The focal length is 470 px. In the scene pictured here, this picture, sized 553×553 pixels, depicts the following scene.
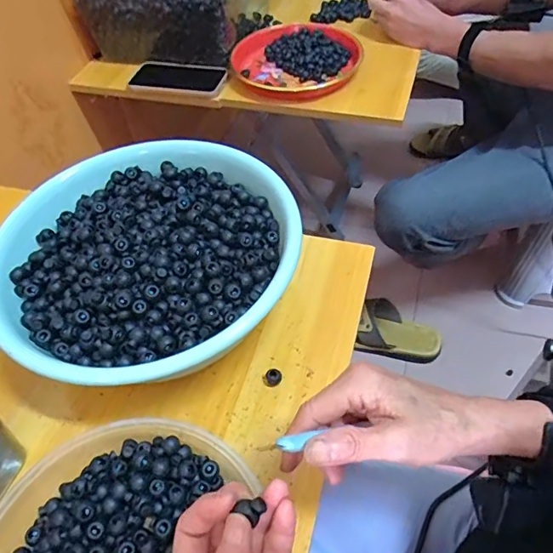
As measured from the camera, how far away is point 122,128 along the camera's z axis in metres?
1.021

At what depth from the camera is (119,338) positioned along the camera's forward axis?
412 millimetres

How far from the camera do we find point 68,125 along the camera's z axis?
0.868m

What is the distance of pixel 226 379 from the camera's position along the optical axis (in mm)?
465

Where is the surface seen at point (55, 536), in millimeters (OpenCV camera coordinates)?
(-172, 202, 367)

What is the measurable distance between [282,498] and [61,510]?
225 mm

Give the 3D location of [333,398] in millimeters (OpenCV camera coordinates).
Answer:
(35, 77, 295)

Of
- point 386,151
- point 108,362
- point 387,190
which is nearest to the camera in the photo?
point 108,362

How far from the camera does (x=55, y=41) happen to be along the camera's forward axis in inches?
31.55

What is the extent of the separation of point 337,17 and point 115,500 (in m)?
0.892

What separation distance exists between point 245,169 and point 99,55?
552mm

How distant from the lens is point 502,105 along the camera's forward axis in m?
1.048

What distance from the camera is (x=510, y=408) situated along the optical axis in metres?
0.300

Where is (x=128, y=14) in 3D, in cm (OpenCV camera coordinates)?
(-24.5, -43.5, 78.1)

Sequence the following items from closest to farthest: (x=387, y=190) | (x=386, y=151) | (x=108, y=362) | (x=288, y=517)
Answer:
(x=288, y=517), (x=108, y=362), (x=387, y=190), (x=386, y=151)

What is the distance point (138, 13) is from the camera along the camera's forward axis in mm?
777

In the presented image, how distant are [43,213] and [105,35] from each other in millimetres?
476

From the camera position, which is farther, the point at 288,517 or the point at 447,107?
the point at 447,107

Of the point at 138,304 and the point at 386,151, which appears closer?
the point at 138,304

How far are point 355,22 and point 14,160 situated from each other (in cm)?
65.6

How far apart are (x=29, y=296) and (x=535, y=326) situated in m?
1.015

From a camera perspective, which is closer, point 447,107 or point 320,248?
point 320,248

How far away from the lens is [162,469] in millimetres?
387
